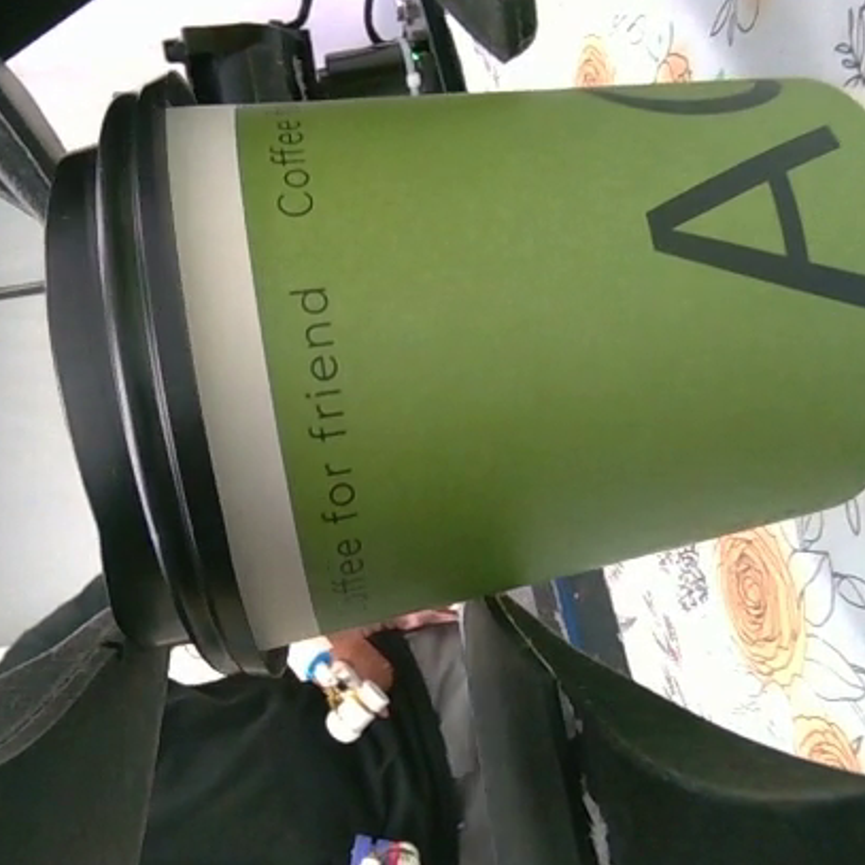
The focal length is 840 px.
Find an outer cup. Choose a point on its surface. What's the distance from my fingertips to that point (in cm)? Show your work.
Where the fingertips would meet: at (322, 599), depth ~ 14.9 cm
Outer cup: at (511, 338), depth ~ 9.6 cm
Ahead = object depth - fingertip depth = 9.6 - 14.9 = -5.3 cm
Right of the fingertips ~ 2.2 cm
Down from the fingertips ~ -3.7 cm
Straight-line distance = sqrt(ahead**2 + right**2 + down**2) = sqrt((-5.3)**2 + 2.2**2 + (-3.7)**2) = 6.8 cm
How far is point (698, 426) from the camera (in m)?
0.102
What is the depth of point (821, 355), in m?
0.102
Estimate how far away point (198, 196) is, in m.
0.095
